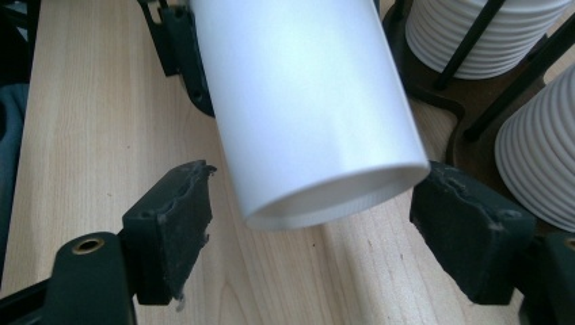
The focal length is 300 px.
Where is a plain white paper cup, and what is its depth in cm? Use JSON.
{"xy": [324, 149], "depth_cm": 7.2}
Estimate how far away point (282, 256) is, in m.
0.160
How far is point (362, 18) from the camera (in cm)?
8.2
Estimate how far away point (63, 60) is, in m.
0.235
